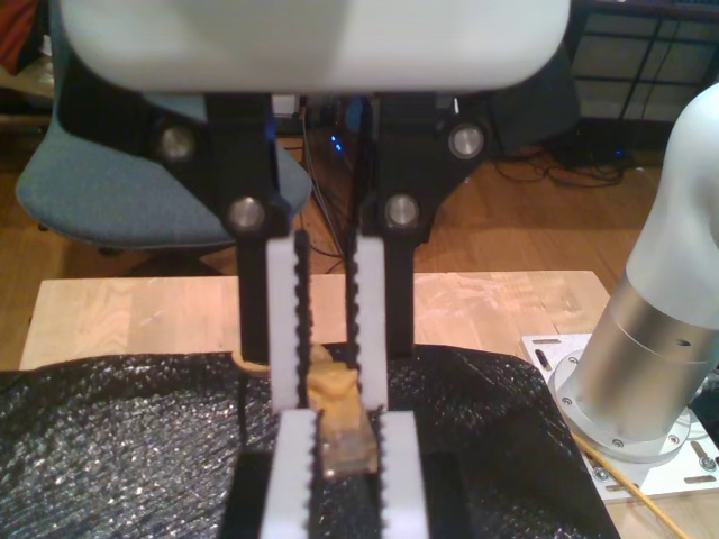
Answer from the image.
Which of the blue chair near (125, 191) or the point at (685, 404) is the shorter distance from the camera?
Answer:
The point at (685, 404).
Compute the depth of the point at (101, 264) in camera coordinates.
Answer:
Approximately 1.832 m.
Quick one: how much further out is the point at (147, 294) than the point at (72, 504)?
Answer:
Approximately 0.591 m.
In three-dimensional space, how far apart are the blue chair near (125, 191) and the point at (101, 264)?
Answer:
Approximately 0.663 m.
